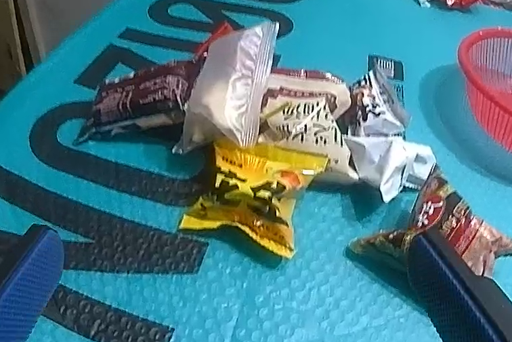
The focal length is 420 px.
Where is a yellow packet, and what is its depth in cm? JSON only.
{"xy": [260, 182], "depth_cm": 24.2}
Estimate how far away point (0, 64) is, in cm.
101.1
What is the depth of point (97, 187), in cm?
27.9
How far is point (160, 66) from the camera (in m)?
0.319
